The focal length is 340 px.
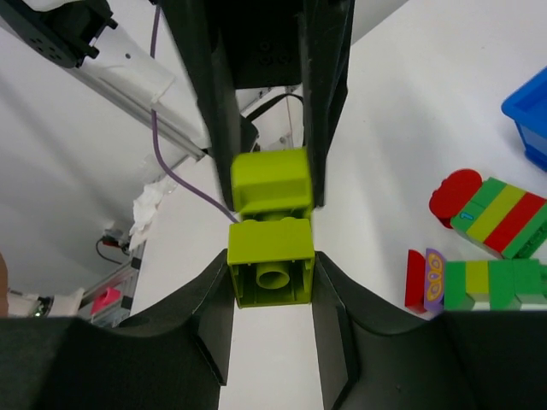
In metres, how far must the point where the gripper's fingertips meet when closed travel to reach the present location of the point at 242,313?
0.41

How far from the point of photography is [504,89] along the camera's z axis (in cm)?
41.2

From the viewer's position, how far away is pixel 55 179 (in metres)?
1.10

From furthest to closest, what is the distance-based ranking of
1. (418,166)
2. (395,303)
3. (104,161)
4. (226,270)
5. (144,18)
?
(104,161) > (144,18) > (418,166) > (395,303) > (226,270)

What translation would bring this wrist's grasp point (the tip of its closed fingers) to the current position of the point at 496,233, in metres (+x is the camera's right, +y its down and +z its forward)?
(0.207, 0.002, 0.166)

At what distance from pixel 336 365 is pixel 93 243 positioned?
1.49 meters

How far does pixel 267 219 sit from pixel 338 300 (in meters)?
0.06

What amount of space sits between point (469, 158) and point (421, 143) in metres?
0.07

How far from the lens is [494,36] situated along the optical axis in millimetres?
459

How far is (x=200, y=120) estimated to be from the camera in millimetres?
496

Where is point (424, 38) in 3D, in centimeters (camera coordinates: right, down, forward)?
(24.0, -28.5, 55.4)

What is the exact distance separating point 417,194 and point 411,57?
267 millimetres

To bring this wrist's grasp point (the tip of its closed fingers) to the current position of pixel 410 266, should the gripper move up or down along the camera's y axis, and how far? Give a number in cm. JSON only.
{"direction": "down", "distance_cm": 4.0}

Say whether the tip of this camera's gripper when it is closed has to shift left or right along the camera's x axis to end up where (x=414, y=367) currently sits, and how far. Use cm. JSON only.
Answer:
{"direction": "right", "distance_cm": 2.1}

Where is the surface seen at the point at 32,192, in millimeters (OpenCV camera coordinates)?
(-836, -56, 1122)

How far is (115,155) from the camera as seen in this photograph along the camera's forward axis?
3.456 feet

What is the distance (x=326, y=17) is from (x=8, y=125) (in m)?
1.14

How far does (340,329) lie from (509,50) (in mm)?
512

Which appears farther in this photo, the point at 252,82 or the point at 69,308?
the point at 69,308

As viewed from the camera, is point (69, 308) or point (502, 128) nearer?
point (502, 128)

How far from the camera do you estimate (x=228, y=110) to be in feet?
0.48

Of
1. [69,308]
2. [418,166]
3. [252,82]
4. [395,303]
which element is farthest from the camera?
[69,308]

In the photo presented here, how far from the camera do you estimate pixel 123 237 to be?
1.33 m

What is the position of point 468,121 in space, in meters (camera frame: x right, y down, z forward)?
(0.241, -0.112, 0.426)

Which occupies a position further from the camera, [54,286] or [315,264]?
[54,286]

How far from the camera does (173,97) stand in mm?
467

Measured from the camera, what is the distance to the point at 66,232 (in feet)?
4.21
